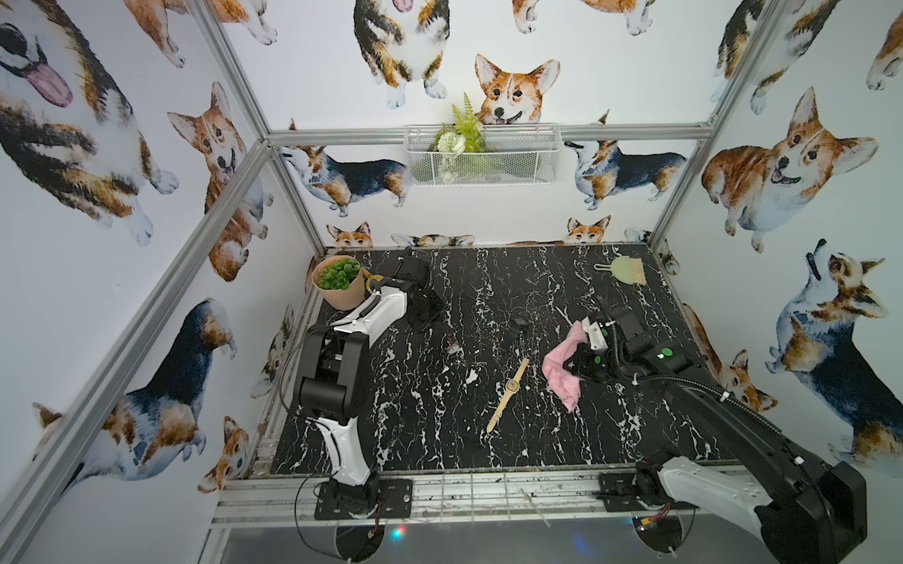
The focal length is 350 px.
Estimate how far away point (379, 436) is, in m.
0.84
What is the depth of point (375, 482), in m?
0.67
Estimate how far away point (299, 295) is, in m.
1.17
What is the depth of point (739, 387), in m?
0.91
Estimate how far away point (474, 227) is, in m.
1.24
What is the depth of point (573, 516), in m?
0.73
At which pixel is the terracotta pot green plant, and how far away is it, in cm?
(339, 278), 96.8 cm
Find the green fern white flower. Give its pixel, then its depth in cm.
(464, 136), 83.4 cm
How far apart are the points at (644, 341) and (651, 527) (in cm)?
45.9
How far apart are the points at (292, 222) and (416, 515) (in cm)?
90.1
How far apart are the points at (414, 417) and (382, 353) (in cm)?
20.7
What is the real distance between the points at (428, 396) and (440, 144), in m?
0.64
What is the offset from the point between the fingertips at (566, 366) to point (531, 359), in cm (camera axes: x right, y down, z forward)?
-5.2, 2.3, 16.3
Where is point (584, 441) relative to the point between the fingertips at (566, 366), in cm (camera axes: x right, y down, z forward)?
5.2, 18.5, 2.9
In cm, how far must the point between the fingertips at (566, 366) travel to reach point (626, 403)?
22.3
